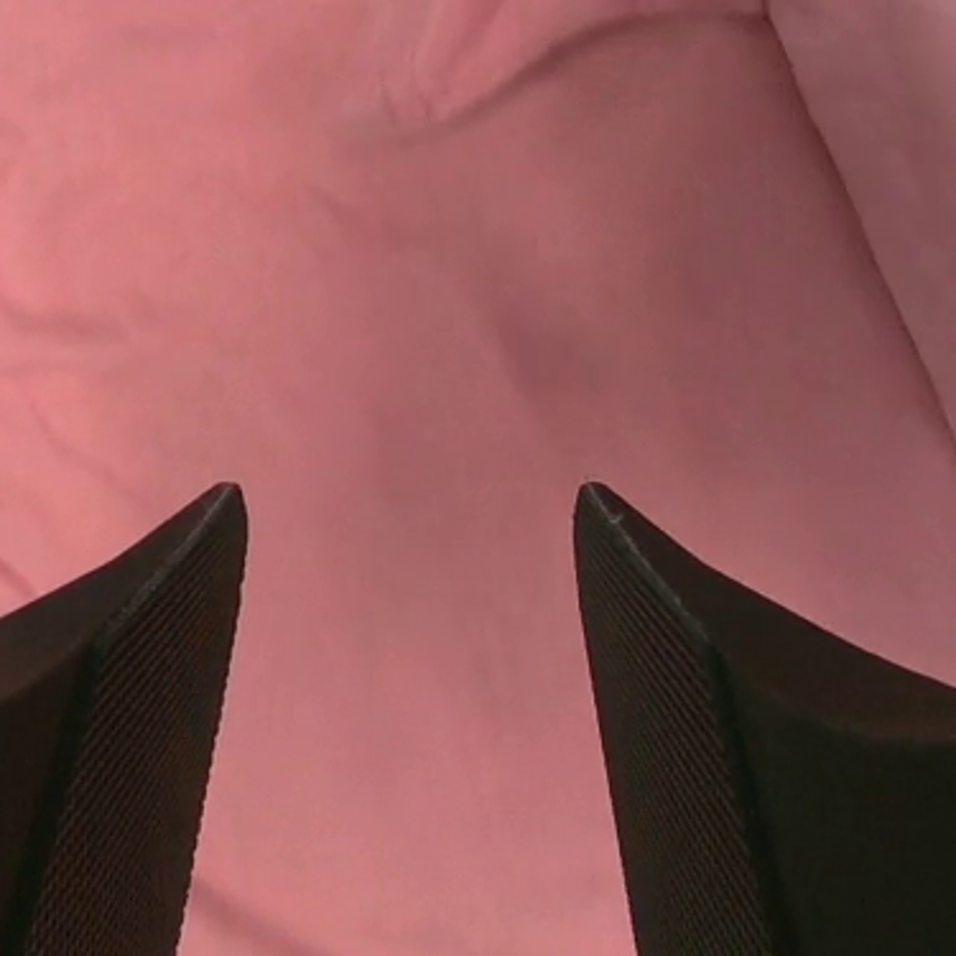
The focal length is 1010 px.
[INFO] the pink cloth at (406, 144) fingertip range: 9.3 centimeters.
